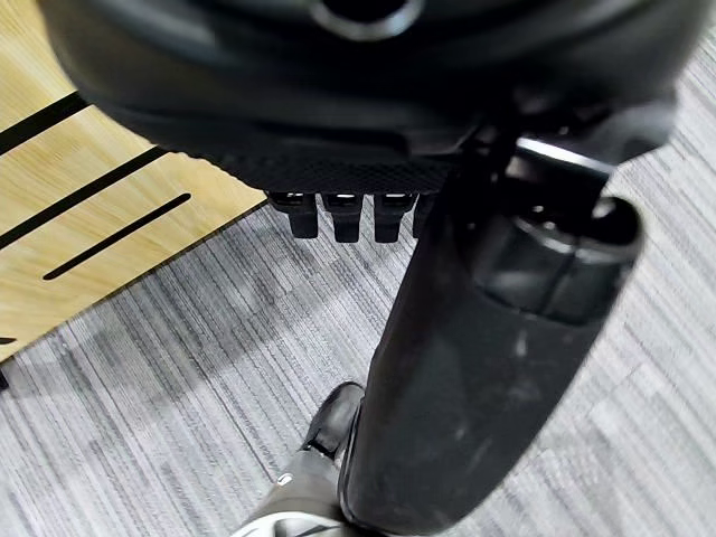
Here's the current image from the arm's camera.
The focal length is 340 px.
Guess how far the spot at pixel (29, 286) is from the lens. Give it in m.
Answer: About 0.402 m.
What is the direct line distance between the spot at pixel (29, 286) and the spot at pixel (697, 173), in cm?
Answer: About 118.5 cm.
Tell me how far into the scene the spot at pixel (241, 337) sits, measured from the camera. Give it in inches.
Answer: About 23.7 in.
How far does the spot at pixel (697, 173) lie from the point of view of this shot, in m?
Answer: About 0.735 m.
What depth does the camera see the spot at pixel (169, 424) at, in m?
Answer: About 0.572 m.
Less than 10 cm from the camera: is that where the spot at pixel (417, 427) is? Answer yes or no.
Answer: Yes.
